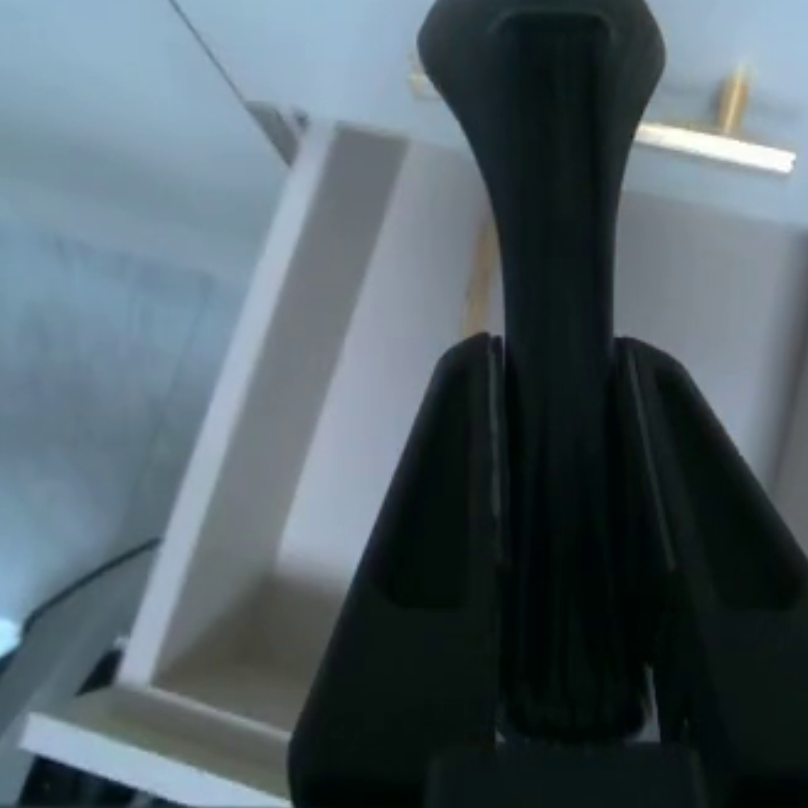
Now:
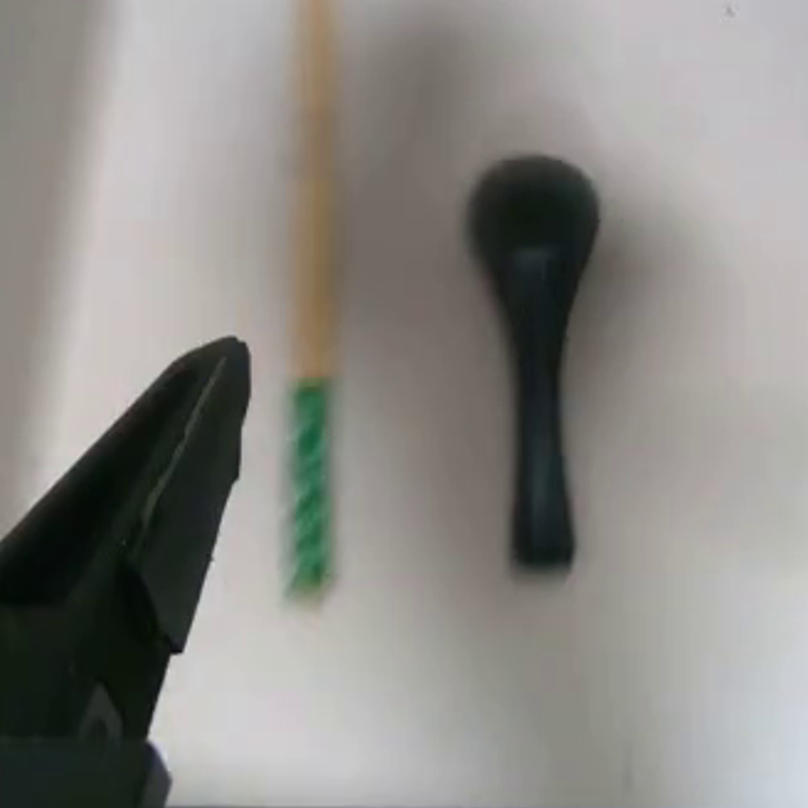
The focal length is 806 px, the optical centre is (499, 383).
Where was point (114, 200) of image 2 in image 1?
[372, 297]
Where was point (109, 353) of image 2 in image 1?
[358, 372]
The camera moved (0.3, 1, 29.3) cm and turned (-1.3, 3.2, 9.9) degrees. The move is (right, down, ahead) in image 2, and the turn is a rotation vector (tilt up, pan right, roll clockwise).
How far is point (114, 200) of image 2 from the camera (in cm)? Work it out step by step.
Same point in image 1: (372, 297)
Lens distortion: small
With the camera's turn undone = (372, 297) rotated by (1.3, -3.2, -9.9) degrees = (311, 305)
Disparity in x = 311 − 114 = 197 px
Pixels from centre = 311 − 499 = -188 px
Depth = (focal length × move right − pixels from centre × move ahead) / disparity = (806 × 0.3 − (-188) × 29.3) / 197 = (241.8 − (-5508.4)) / 197 = 5750.2 / 197 = 29.2 cm
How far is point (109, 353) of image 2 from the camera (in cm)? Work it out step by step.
Same point in image 1: (358, 372)
Lens distortion: small
With the camera's turn undone = (358, 372) rotated by (1.3, -3.2, -9.9) degrees = (310, 382)
Disparity in x = 310 − 109 = 201 px
Pixels from centre = 310 − 499 = -189 px
Depth = (focal length × move right − pixels from centre × move ahead) / disparity = (806 × 0.3 − (-189) × 29.3) / 201 = (241.8 − (-5537.7)) / 201 = 5779.5 / 201 = 28.8 cm
